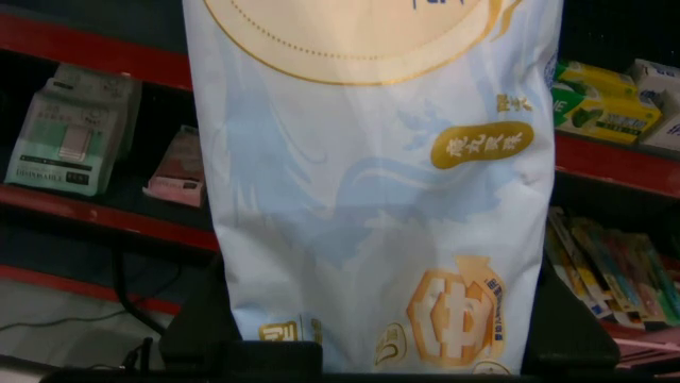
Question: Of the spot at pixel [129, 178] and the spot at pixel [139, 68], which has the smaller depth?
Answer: The spot at pixel [139, 68].

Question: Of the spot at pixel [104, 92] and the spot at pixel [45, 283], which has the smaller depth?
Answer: The spot at pixel [104, 92].

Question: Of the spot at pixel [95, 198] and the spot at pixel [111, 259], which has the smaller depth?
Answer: The spot at pixel [95, 198].

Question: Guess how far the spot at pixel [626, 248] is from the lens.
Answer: 75.9 cm.

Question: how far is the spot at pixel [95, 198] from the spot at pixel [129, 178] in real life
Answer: 7.8 cm.

